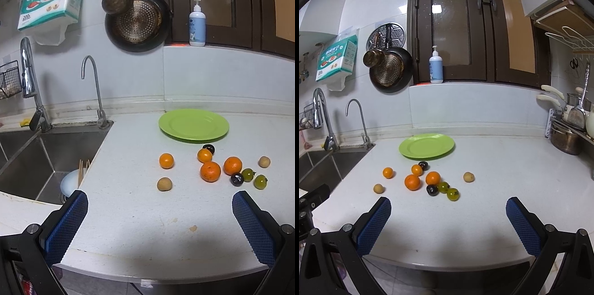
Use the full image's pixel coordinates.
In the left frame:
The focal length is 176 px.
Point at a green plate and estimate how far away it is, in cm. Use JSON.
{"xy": [194, 125], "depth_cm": 54.7}
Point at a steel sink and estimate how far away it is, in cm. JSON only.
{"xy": [28, 159], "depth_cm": 53.2}
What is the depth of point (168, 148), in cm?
45.0
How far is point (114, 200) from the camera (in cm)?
30.8
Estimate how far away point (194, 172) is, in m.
0.37
